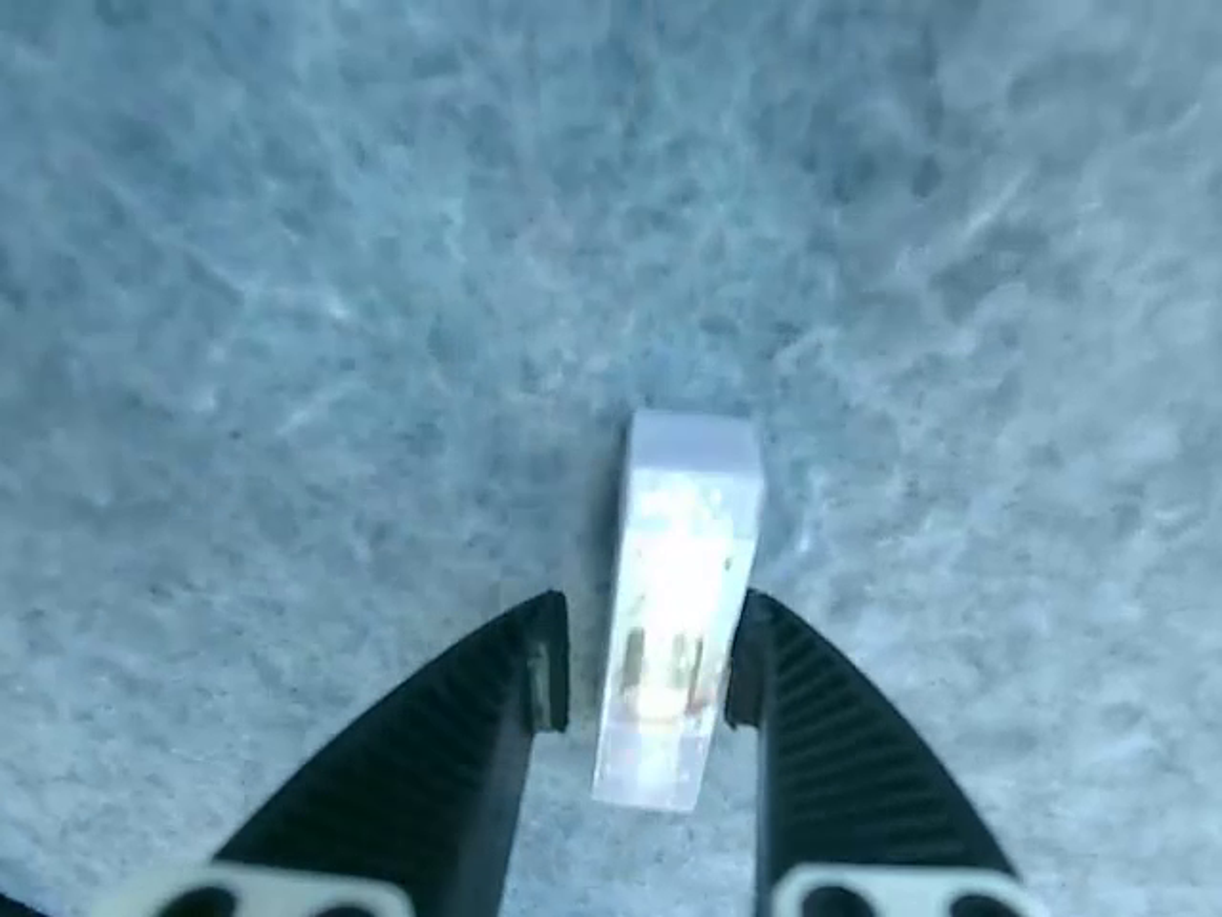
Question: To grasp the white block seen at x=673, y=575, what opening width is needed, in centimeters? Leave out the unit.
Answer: 1.6

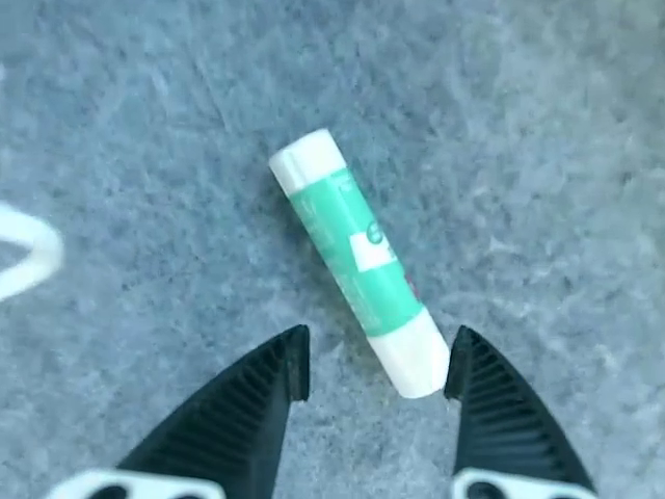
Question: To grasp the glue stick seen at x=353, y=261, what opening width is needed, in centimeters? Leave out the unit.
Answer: 1.8

